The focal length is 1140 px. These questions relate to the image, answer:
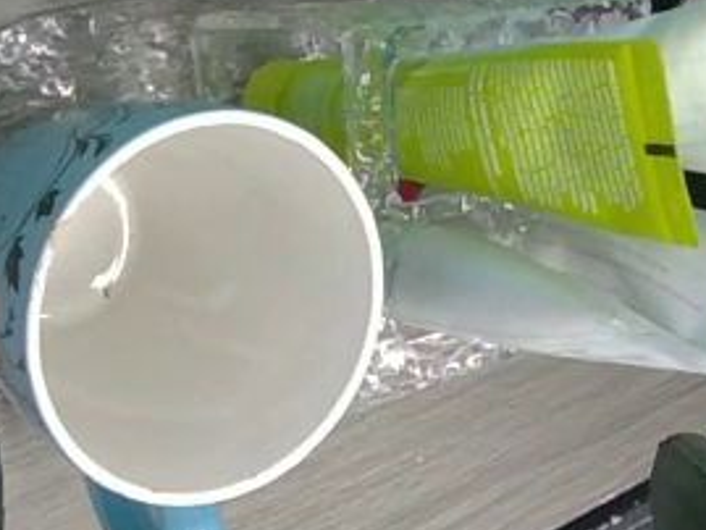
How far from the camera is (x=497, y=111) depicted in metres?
0.251

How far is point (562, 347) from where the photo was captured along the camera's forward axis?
0.840 feet

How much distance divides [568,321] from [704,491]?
0.118 m

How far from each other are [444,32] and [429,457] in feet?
0.619

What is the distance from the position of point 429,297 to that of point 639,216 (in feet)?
0.189

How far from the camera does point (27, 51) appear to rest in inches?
12.00

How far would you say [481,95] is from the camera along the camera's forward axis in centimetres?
25.3

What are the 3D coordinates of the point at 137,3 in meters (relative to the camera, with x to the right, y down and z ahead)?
(-0.061, -0.073, 0.321)

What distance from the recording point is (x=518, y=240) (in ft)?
0.956

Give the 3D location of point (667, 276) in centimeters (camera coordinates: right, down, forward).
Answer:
(7.6, 0.3, 27.4)

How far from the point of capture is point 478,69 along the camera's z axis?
254 millimetres

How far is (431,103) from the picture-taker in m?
0.266

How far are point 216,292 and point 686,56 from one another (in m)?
0.126

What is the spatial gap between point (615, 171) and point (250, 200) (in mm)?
85

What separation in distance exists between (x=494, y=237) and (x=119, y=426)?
0.107 metres

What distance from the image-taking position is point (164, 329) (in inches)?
11.61

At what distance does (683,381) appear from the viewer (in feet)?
1.619

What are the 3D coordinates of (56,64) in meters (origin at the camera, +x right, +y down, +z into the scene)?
(-0.081, -0.055, 0.311)
